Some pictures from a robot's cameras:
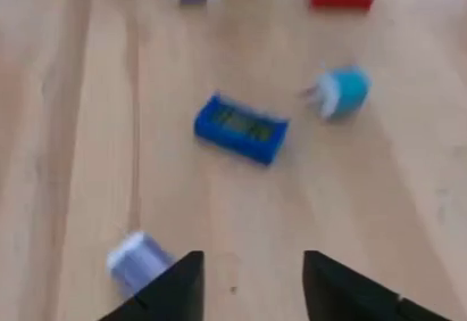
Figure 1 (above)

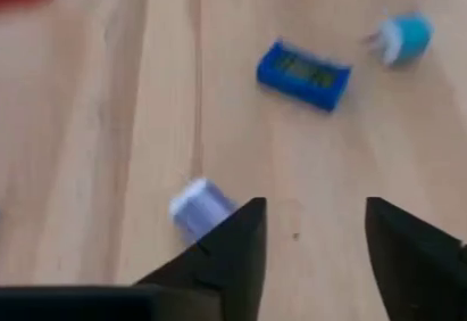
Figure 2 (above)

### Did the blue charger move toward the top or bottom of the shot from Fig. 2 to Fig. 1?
bottom

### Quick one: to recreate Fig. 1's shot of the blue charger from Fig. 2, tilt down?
no

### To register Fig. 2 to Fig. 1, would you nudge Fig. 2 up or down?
down

